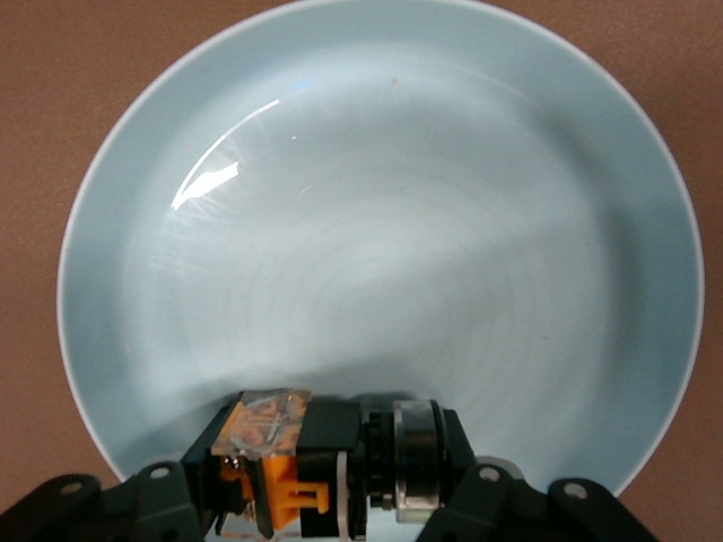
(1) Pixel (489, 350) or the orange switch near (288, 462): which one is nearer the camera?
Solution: The orange switch near (288, 462)
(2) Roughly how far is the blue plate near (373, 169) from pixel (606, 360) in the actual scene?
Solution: Approximately 9.9 cm
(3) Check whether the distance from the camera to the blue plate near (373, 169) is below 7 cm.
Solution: No
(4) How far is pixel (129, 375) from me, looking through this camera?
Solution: Approximately 13.7 cm
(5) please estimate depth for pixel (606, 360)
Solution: Approximately 14.5 cm
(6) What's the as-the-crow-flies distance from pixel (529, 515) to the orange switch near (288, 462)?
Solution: Approximately 6.1 cm
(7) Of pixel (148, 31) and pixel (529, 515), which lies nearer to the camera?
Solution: Pixel (529, 515)
